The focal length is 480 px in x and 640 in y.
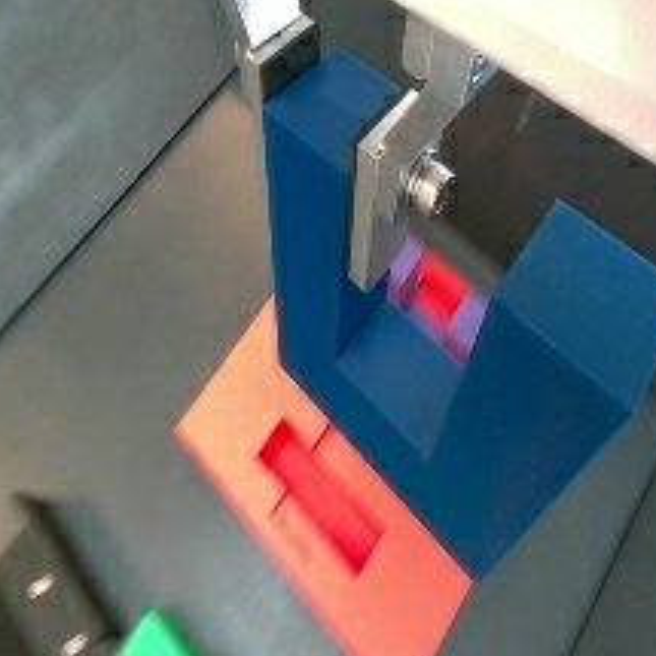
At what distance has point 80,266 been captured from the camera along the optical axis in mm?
502

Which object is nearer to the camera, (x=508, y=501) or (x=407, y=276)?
(x=508, y=501)

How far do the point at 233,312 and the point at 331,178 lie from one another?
0.374 meters

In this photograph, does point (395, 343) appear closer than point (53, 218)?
Yes

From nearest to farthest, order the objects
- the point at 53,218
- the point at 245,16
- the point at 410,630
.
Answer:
1. the point at 245,16
2. the point at 410,630
3. the point at 53,218

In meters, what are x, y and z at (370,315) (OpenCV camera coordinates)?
(0.015, -0.003, 0.172)

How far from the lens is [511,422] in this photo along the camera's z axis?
0.375 feet

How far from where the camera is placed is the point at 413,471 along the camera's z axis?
0.161 metres

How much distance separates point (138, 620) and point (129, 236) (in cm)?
29.2

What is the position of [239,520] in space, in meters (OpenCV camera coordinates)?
(-0.078, 0.127, 0.419)

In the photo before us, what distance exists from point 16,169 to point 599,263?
21.17 inches

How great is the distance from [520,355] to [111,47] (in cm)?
53.9

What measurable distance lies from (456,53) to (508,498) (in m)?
0.086

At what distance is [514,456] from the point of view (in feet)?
0.391

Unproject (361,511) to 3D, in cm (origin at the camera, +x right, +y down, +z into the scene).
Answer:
(2.6, 10.7, 37.6)

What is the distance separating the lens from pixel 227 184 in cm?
52.6

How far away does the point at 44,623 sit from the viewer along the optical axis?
1.283 feet

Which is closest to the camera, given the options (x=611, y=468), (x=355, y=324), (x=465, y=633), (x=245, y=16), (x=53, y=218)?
(x=245, y=16)

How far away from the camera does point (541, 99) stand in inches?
14.92

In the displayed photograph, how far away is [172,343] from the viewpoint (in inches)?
18.56

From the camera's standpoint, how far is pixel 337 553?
35.9cm

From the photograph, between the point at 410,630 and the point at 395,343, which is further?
the point at 410,630

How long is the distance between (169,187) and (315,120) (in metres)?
0.451
